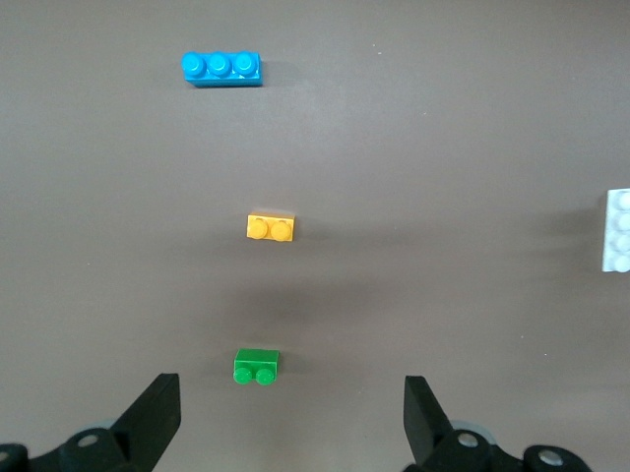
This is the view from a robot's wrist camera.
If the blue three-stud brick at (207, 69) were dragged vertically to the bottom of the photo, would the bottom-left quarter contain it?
Yes.

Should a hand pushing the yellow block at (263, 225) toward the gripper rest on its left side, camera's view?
Yes.

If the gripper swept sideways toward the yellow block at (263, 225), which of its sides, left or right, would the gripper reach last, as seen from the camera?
Left.

